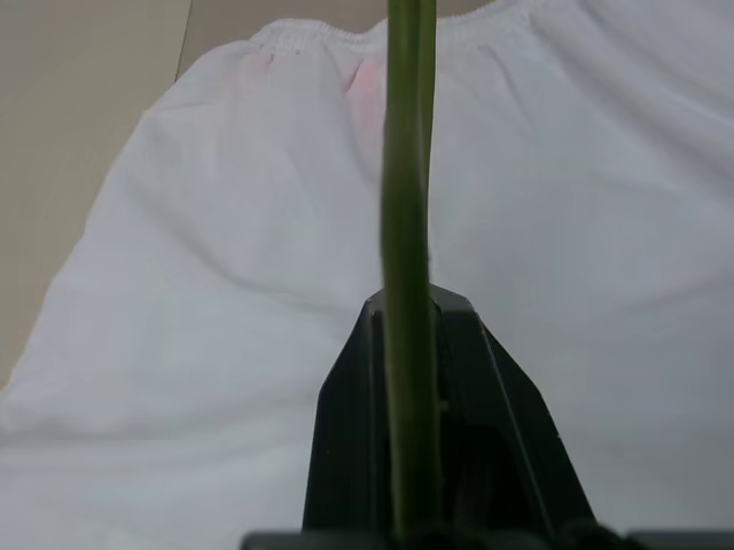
Q: Which of the spot at pixel x=95, y=532 and the spot at pixel x=490, y=71 is at the greater distance from the camera?
A: I think the spot at pixel x=490, y=71.
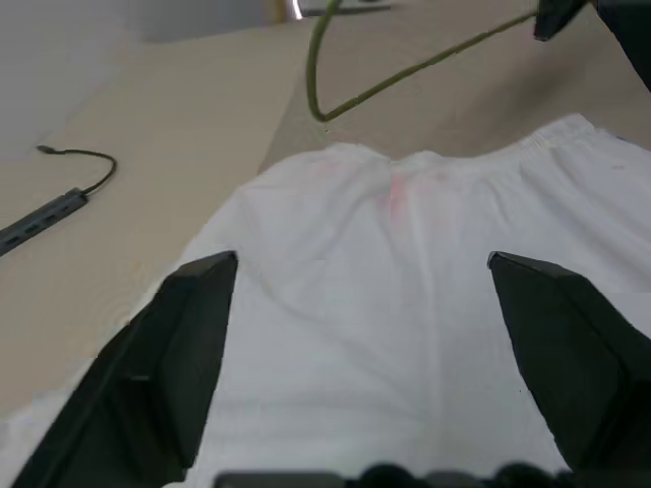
Q: Which of the spot at pixel x=241, y=199 and the spot at pixel x=358, y=321 is at the greater distance from the camera?
A: I think the spot at pixel x=241, y=199.
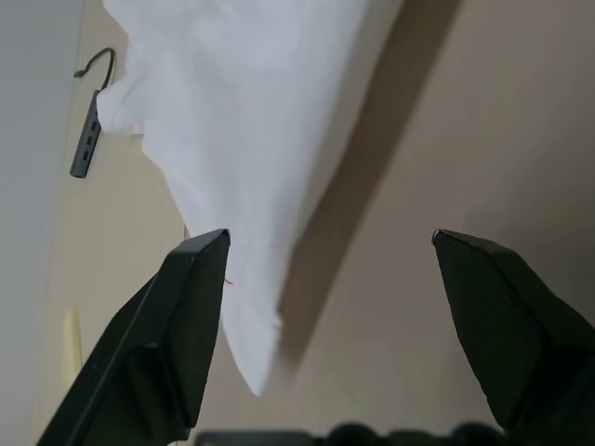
Q: Which of the spot at pixel x=339, y=262 and the spot at pixel x=517, y=419 is at the greater distance from the camera?
A: I think the spot at pixel x=339, y=262.
